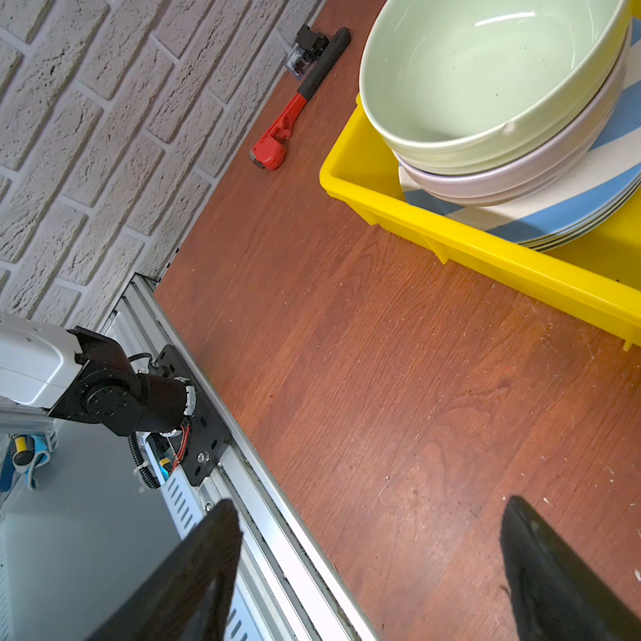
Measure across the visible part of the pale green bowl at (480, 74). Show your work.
Physical size ~ 14.4 cm
Opposite edges: (360, 87), (599, 87)
Apparent size = 599 - 360 = 239 px
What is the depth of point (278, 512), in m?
0.361
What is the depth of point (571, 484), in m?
0.244
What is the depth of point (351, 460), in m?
0.336
